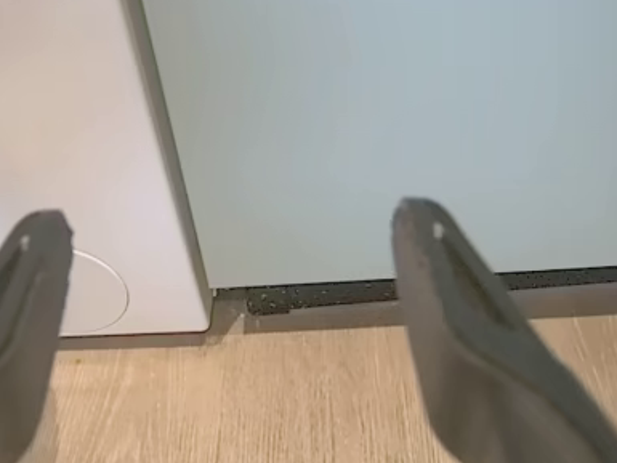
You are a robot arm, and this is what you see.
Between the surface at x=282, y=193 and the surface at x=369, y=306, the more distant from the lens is the surface at x=369, y=306.
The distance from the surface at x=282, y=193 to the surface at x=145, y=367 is 22.6 cm.
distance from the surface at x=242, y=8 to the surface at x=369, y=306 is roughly 33.7 cm
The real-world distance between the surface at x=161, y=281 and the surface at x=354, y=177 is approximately 18.0 cm.
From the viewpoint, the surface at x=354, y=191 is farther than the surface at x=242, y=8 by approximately 10.8 cm.
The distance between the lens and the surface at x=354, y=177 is 53.4 cm.
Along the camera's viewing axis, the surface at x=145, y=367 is 67.5 cm out.
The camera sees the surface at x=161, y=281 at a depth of 61.1 cm.
